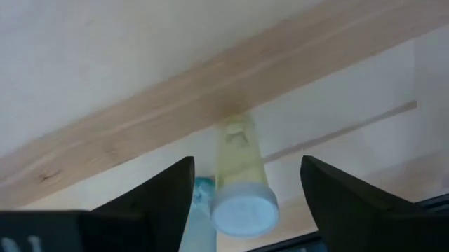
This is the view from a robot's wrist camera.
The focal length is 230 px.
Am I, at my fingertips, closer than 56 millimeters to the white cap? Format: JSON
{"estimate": true}

